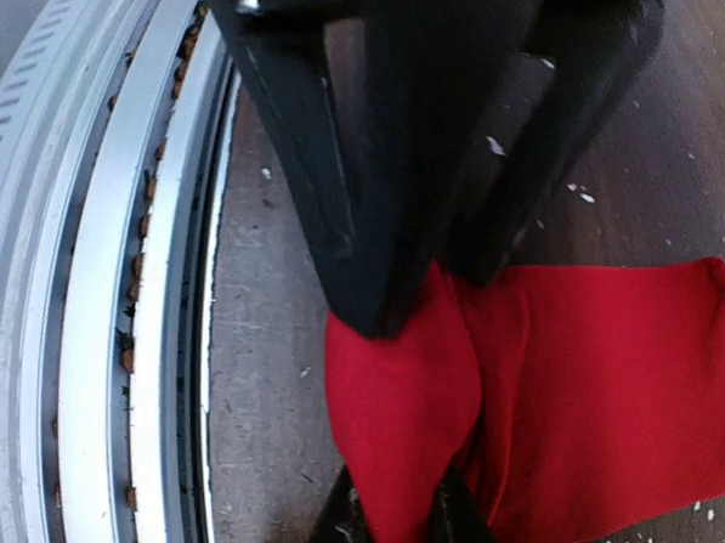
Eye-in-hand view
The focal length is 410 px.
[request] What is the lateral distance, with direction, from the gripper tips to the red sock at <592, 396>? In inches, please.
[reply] 2 inches right to line up with the red sock at <592, 396>.
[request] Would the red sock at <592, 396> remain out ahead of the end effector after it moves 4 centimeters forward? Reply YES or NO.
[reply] NO.
